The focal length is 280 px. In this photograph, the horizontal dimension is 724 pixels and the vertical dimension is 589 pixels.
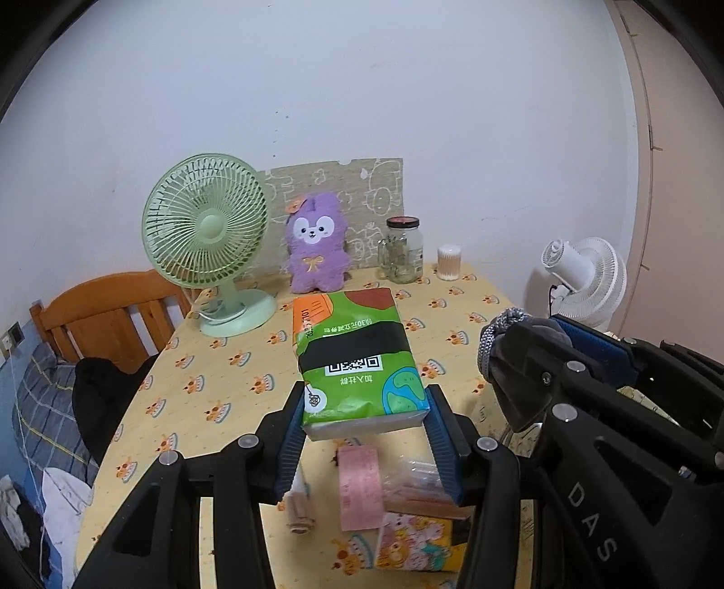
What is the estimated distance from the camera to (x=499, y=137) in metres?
0.579

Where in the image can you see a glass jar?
(405, 249)

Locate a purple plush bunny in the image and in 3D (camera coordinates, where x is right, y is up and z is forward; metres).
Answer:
[317,245], at (-0.100, 0.151, 0.570)

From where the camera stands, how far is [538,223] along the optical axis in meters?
0.717

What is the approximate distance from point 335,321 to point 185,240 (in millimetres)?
350

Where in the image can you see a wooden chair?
(109, 313)

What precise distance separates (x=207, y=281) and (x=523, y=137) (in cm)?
86.5

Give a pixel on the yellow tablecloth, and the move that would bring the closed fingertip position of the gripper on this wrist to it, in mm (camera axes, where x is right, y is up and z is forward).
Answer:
[217, 363], offset (-243, -41, 280)

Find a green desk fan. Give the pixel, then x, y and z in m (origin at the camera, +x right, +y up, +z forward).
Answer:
(208,240), at (-0.231, 0.113, 0.355)

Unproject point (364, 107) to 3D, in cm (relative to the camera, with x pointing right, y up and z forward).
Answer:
(-0.1, 49.2, 51.8)

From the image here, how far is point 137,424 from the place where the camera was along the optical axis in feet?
0.931

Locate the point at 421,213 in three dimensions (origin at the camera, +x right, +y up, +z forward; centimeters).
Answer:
(14.4, 26.5, 67.1)

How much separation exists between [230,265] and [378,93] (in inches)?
20.44

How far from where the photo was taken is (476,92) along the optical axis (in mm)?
510

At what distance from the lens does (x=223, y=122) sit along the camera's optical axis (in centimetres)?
47.6

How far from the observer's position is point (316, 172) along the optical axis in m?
0.586

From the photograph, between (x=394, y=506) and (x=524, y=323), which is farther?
(x=394, y=506)

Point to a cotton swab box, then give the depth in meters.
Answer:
[449,262], 0.609 meters

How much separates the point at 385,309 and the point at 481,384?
0.872 feet

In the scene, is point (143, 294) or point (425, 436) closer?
point (425, 436)

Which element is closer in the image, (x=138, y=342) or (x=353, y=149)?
(x=353, y=149)

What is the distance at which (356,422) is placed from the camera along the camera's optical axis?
10.1 cm

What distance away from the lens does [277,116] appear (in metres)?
0.498
